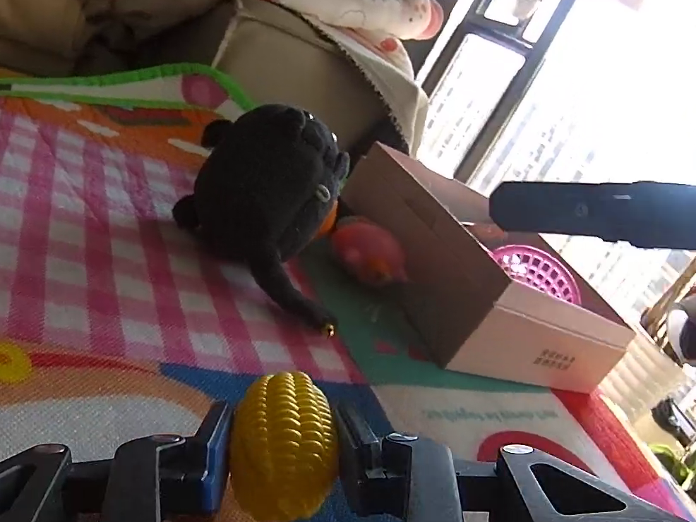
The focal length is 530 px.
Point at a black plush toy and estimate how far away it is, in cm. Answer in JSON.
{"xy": [272, 176], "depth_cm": 26.1}
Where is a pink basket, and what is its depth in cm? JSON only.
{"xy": [526, 265], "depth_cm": 36.5}
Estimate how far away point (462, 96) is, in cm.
303.3
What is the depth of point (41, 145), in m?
0.283
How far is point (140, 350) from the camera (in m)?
0.198
